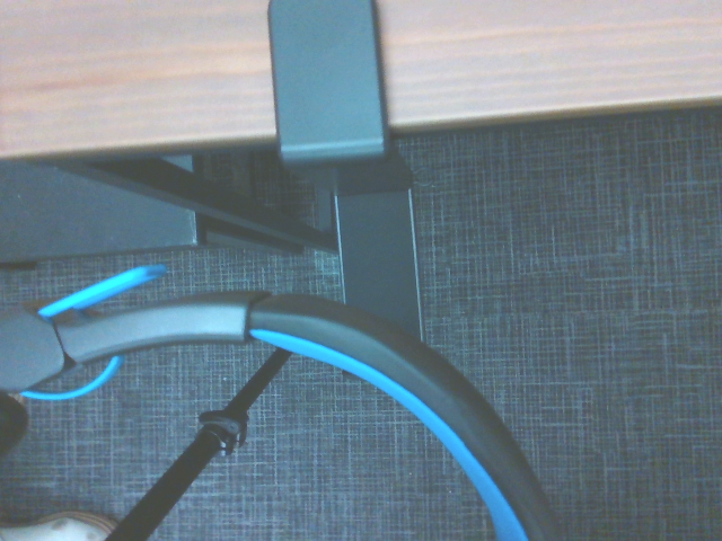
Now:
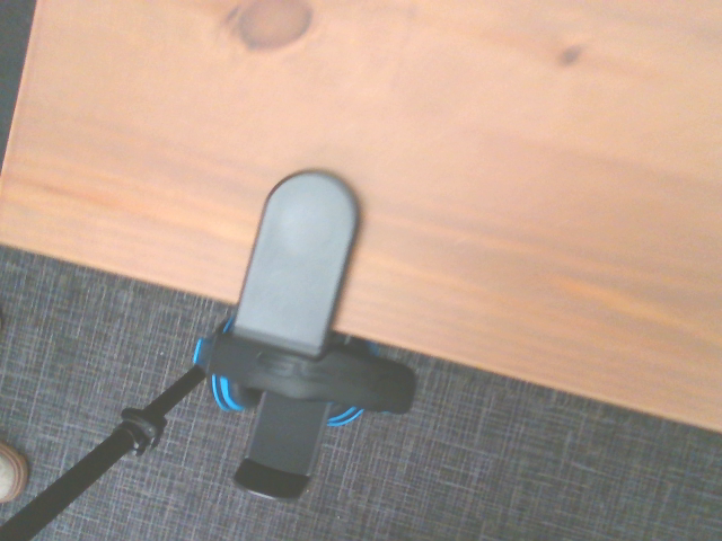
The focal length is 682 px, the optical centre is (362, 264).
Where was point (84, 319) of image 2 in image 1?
[139, 368]
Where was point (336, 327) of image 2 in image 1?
[393, 121]
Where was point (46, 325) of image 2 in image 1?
[105, 384]
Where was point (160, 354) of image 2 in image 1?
[224, 380]
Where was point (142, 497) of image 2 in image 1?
[244, 528]
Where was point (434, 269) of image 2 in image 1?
[481, 21]
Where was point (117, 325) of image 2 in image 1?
[174, 364]
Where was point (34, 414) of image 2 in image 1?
[114, 475]
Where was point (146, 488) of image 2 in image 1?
[245, 518]
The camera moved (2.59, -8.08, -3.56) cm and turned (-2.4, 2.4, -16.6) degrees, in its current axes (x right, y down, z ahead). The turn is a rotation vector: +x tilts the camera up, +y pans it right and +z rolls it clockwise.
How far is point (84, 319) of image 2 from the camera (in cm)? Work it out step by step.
In image 1: (139, 368)
Lens distortion: small
With the camera's turn undone = (139, 368) rotated by (2.4, -2.4, 16.6) degrees = (91, 268)
Shift in y = 268 − 319 = -51 px
Pixels from centre = 268 − 264 = 4 px
Depth = (focal length × move down − pixels from centre × move ahead) / shift = (682 × (-8.08) − 4 × (-3.56)) / (-51) = (-5510.56 − (-14.24)) / (-51) = -5496.32 / (-51) = 107.8 cm
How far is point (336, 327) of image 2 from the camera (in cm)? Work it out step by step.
In image 1: (393, 121)
Lens distortion: small
With the camera's turn undone = (393, 121) rotated by (2.4, -2.4, 16.6) degrees = (409, 103)
Shift in y = 103 − 327 = -224 px
Pixels from centre = 103 − 264 = -161 px
Depth = (focal length × move down − pixels from centre × move ahead) / shift = (682 × (-8.08) − (-161) × (-3.56)) / (-224) = (-5510.56 − 573.16) / (-224) = -6083.72 / (-224) = 27.2 cm
